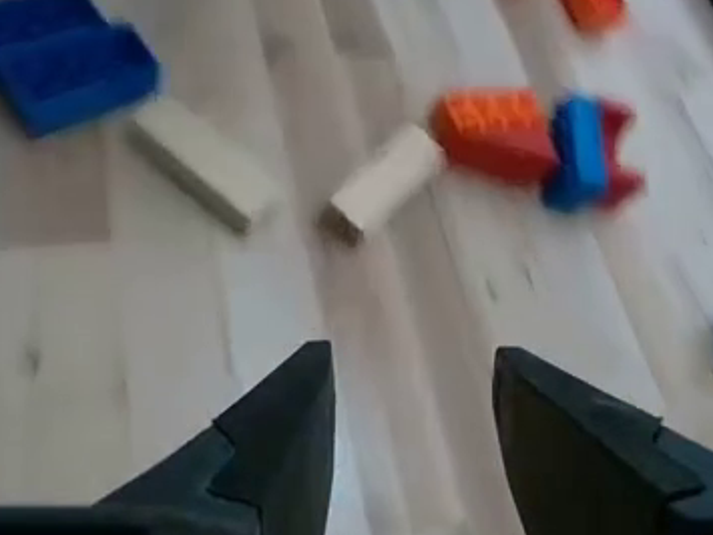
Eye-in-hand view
Depth to the spot at pixel (571,192), please.
(a) 14.5 cm (b) 36.3 cm (c) 22.9 cm
b
Where along the depth axis is the spot at pixel (63,326), counting from the camera?
(a) 14.5 cm (b) 47.6 cm (c) 26.3 cm (d) 8.0 cm
c
hey which is further back, the spot at pixel (591,320) or the spot at pixel (324,439)
(a) the spot at pixel (324,439) (b) the spot at pixel (591,320)
b
